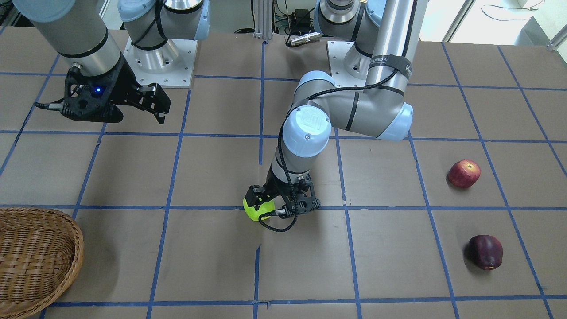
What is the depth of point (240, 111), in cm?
101.9
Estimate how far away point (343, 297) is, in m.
0.747
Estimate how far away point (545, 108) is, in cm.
109.0
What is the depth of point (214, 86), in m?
1.062
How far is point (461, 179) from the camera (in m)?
0.879
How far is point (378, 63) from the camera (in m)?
0.563
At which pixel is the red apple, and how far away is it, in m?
(462, 173), 0.870 m
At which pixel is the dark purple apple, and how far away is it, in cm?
(486, 251), 75.7 cm
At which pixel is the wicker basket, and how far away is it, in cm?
(42, 250), 75.0 cm
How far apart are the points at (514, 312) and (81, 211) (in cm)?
112.8
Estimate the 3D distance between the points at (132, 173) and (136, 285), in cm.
31.2
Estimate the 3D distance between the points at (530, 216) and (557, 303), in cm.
22.6
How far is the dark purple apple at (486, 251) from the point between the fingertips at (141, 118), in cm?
85.6
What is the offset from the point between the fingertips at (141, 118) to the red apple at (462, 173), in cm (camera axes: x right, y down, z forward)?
79.6, 12.3, 23.8
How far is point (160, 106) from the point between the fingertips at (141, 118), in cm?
9.6
